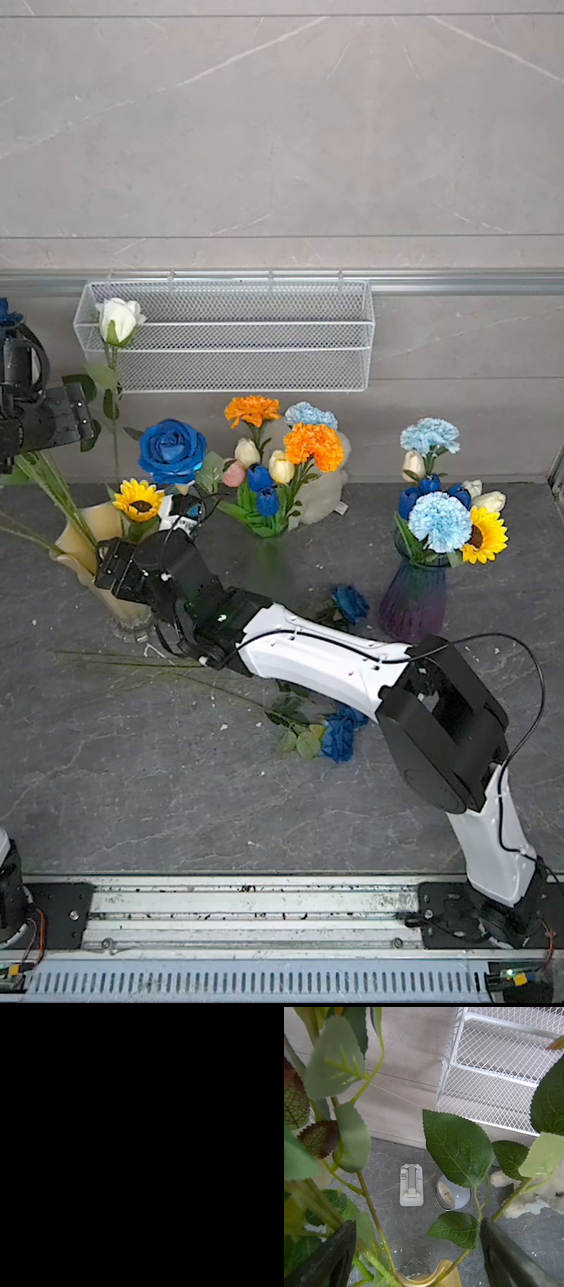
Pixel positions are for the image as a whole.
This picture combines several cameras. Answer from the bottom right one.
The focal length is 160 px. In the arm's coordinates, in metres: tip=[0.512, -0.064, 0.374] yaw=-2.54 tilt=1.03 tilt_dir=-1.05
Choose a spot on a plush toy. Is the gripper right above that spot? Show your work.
Plush toy: at (562, 1191)
Spot straight below the gripper: (399, 1241)
Gap right in the image ≈ 0.307 m
Gap up in the image ≈ 0.073 m
Image right, in the arm's axes = (cos(yaw), sin(yaw)) = (cos(-2.54), sin(-2.54)) = (-0.824, -0.566)
Image up, in the arm's axes = (-sin(yaw), cos(yaw)) = (0.566, -0.824)
Move = gap right · image right + gap up · image up = 0.307 · (-0.824, -0.566) + 0.073 · (0.566, -0.824) = (-0.212, -0.234) m
Target = tip + move = (0.512, -0.064) + (-0.212, -0.234) = (0.300, -0.298) m
Length of the move = √((-0.212)² + (-0.234)²) = 0.316 m
Lined up (within 0.02 m)? 0.316 ≥ 0.02, so no
